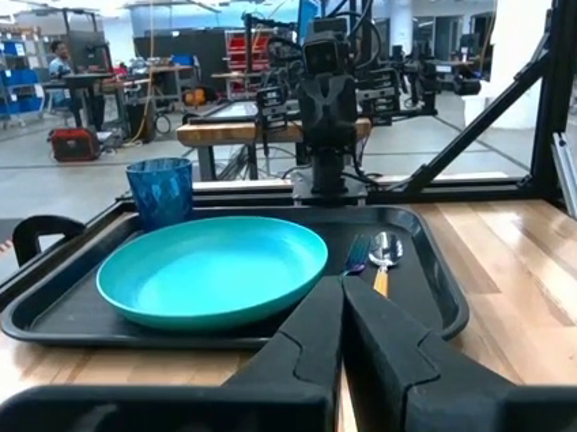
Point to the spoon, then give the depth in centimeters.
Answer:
(383, 256), 56.2 centimeters

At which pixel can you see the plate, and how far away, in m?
(214,268), 0.553 m

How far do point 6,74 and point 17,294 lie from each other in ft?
19.611

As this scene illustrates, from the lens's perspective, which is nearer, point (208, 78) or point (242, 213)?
point (242, 213)

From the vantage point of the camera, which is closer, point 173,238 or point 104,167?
point 173,238

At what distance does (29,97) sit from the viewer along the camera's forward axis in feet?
18.145

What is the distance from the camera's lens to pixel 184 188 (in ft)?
1.983

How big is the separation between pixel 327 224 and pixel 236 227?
0.497 feet

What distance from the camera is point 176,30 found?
5.155 meters

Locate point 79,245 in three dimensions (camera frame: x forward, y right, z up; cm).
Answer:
(63.2, -29.5, -4.2)

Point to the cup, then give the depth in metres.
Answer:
(161,194), 0.590 metres

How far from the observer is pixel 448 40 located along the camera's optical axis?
15.162 feet

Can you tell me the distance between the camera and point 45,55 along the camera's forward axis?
209.33 inches

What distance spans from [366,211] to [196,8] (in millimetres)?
5105

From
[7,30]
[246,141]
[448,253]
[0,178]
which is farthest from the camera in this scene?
[7,30]

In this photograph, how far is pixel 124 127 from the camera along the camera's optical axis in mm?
5415

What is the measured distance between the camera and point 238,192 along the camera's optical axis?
825mm

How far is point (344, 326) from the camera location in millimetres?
84

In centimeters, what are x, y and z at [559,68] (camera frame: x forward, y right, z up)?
(67.4, 42.6, 23.2)

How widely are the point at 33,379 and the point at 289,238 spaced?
31.9 cm
